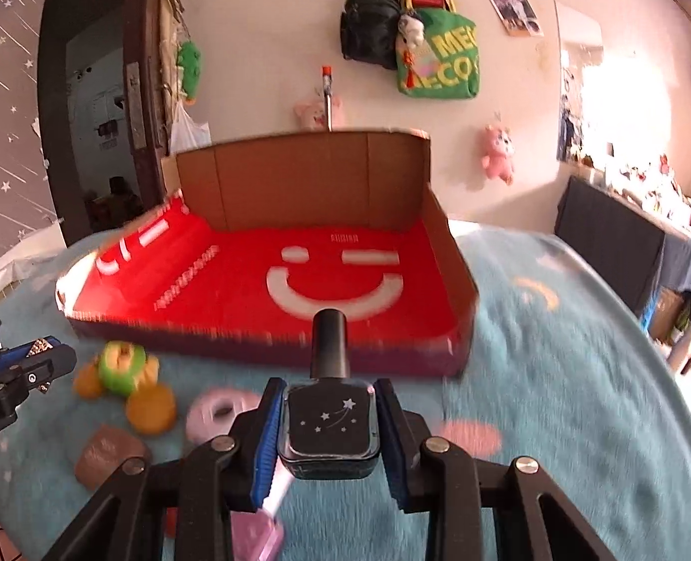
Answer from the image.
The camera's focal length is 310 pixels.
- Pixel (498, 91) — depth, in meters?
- 0.998 m
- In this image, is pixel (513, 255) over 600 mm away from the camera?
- No
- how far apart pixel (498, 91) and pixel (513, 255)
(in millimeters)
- 1082 mm
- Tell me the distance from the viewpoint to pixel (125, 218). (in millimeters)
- 3197 mm
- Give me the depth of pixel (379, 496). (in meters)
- 0.127 m
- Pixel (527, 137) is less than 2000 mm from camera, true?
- Yes
